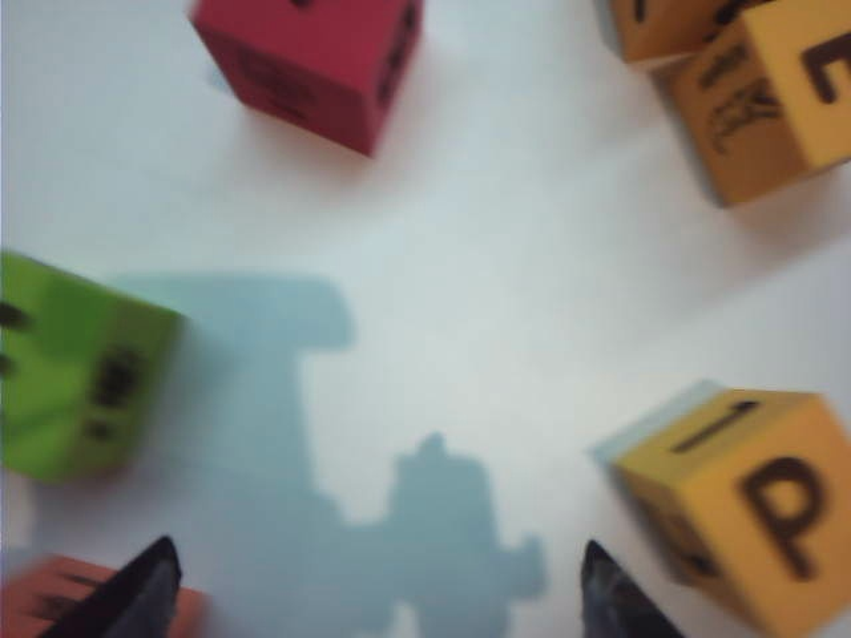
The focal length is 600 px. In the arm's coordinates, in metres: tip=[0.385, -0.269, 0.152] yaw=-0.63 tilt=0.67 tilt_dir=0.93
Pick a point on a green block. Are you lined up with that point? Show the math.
Green block: pixel (87, 346)
Going straight down, the gripper lands at: (405, 484)
Error right in the picture ~ -0.081 m
Error up in the picture ~ 0.039 m
Picture right, in the arm's axes = (cos(yaw), sin(yaw)) = (cos(-0.63), sin(-0.63)) = (0.808, -0.589)
Picture up, in the arm's axes = (-sin(yaw), cos(yaw)) = (0.589, 0.808)
Move = error right * picture right + error up * picture up = -0.081 * (0.808, -0.589) + 0.039 * (0.589, 0.808) = (-0.042, 0.079) m
New position = tip + move = (0.385, -0.269) + (-0.042, 0.079) = (0.343, -0.190) m
Length of the move = sqrt((-0.042)**2 + 0.079**2) = 0.089 m
Lined up (within 0.02 m)? 0.089 >= 0.02, so no
